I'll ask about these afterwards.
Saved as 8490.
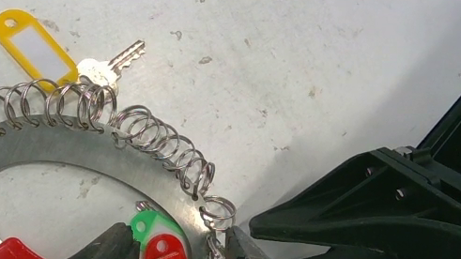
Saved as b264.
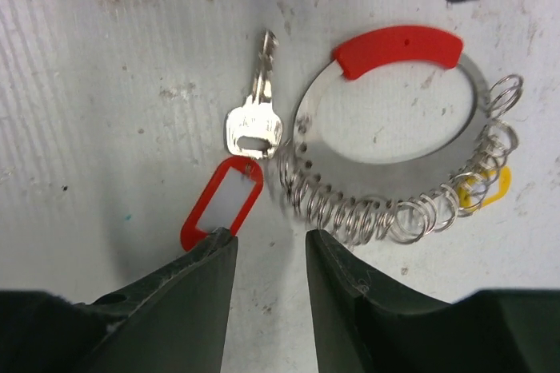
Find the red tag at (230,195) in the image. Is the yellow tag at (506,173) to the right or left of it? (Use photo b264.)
Right
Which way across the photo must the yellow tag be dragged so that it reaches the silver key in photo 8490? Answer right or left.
Right
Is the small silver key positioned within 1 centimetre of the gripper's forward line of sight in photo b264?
No
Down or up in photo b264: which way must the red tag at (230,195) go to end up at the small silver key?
Up
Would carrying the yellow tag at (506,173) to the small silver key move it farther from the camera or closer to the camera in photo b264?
Closer
